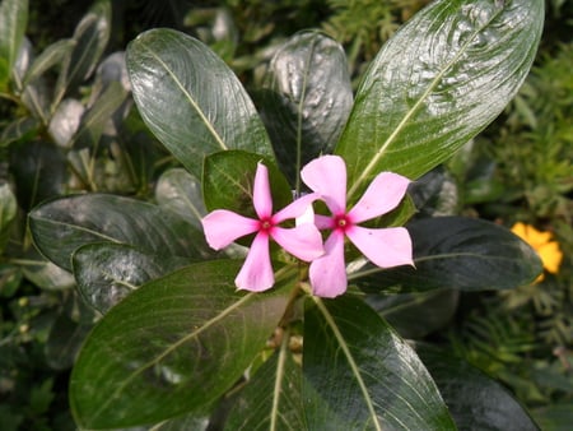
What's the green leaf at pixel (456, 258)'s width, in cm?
2.3 centimetres
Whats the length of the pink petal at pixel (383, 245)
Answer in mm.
17 millimetres
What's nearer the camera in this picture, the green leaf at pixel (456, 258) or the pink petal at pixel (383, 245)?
the pink petal
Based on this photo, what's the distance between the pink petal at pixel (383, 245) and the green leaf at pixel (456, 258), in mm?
69 millimetres
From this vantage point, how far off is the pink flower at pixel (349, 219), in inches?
10.1 inches
